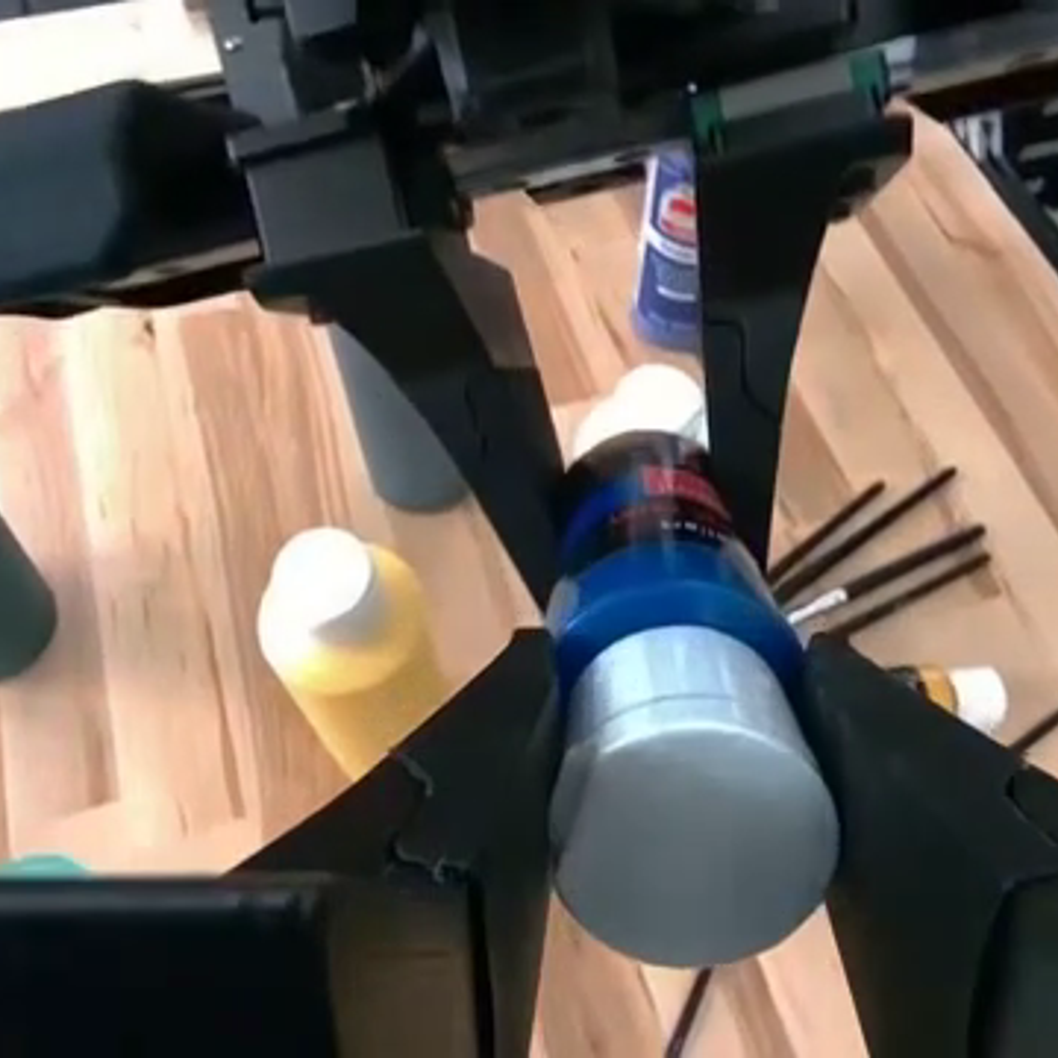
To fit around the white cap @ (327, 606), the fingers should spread 3 centimetres.
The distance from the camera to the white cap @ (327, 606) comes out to 26 centimetres.
